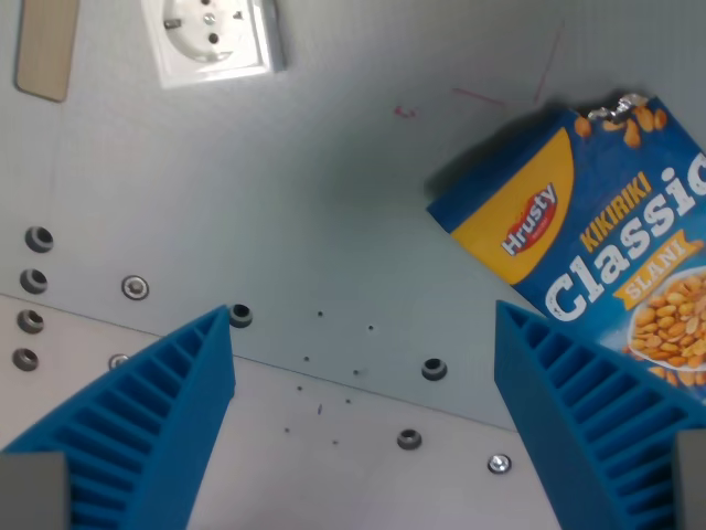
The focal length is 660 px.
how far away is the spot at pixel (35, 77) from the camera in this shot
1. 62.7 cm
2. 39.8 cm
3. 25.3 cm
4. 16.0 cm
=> 2.
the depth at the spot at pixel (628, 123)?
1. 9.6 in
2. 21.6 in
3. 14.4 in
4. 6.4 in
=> 3.
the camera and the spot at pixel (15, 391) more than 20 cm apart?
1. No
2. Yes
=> 2.
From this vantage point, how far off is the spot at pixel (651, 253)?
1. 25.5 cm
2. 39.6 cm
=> 2.
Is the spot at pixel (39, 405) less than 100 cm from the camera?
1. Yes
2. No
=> 1.
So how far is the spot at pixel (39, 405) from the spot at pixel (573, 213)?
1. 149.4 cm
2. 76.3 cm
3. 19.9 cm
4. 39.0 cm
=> 4.
